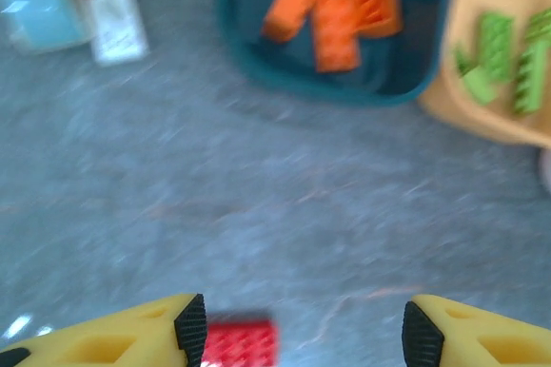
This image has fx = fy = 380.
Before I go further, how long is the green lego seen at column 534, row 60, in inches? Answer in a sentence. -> The span of the green lego seen at column 534, row 60 along its longest direction is 2.6 inches.
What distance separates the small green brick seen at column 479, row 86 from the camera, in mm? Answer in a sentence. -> The small green brick seen at column 479, row 86 lies at roughly 315 millimeters from the camera.
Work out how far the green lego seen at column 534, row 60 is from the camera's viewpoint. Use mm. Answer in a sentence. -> The green lego seen at column 534, row 60 appears at a camera distance of 339 millimeters.
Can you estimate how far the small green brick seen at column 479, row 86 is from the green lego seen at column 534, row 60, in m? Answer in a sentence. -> The real-world distance between the green lego seen at column 534, row 60 and the small green brick seen at column 479, row 86 is approximately 0.073 meters.
